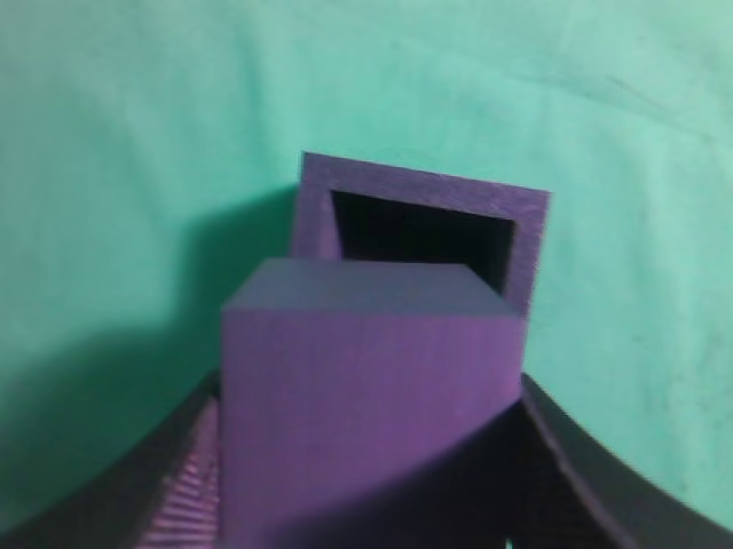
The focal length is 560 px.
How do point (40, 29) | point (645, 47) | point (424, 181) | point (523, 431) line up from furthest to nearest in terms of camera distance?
point (40, 29), point (645, 47), point (424, 181), point (523, 431)

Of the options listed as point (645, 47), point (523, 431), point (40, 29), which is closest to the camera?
point (523, 431)

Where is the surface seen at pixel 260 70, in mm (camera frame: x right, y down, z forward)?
(-51, -87, 266)

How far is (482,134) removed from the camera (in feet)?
0.840

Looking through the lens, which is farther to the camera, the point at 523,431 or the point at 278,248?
the point at 278,248

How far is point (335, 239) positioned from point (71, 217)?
0.498 ft

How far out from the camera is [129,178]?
0.907 feet

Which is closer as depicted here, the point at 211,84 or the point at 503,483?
the point at 503,483

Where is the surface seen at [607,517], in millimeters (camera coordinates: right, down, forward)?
(29, 32, 69)

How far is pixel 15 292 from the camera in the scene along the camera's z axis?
288 mm

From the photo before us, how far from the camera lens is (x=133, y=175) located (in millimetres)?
276

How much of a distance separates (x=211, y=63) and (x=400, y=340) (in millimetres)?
213

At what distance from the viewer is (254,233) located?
0.271m

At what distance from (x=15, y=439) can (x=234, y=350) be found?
0.264 meters

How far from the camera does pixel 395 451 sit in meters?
0.104

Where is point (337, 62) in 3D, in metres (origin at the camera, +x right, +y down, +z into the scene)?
(-0.015, -0.089, 0.261)

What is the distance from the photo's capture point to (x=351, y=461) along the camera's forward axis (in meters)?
0.104

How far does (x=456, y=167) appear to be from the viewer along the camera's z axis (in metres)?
0.258

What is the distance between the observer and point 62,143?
0.916 feet

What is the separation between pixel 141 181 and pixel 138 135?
0.87 inches

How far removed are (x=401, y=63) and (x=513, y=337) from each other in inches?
7.31

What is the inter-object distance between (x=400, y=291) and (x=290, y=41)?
0.184 meters

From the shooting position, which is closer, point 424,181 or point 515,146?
point 424,181
